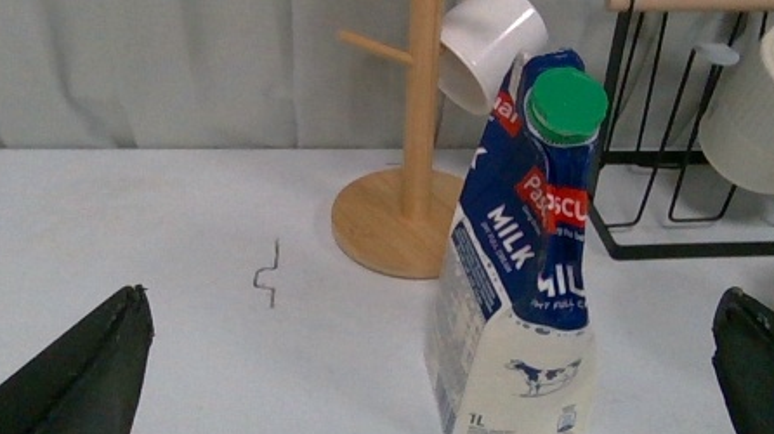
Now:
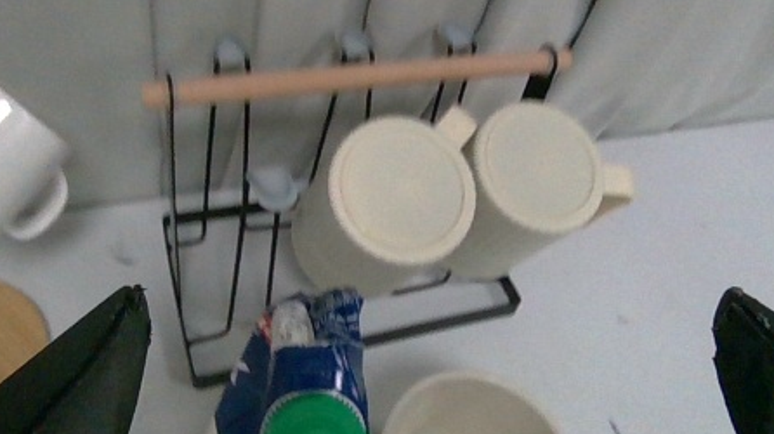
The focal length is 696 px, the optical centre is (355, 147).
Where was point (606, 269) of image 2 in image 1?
out of view
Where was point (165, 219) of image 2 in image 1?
hidden
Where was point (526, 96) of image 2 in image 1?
out of view
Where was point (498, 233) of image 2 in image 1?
out of view
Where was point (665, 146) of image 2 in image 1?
out of view
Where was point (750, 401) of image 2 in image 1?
on the gripper
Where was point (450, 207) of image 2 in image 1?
out of view
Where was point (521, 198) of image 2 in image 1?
out of view
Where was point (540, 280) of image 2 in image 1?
out of view
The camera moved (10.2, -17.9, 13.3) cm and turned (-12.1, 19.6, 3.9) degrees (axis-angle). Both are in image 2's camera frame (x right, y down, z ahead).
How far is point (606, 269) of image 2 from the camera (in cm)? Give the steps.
Same point in image 1: out of view, so can't triangulate
Depth ≈ 52.7 cm
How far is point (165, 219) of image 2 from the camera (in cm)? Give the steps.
Same point in image 1: hidden, so can't triangulate
Depth ≈ 48.6 cm
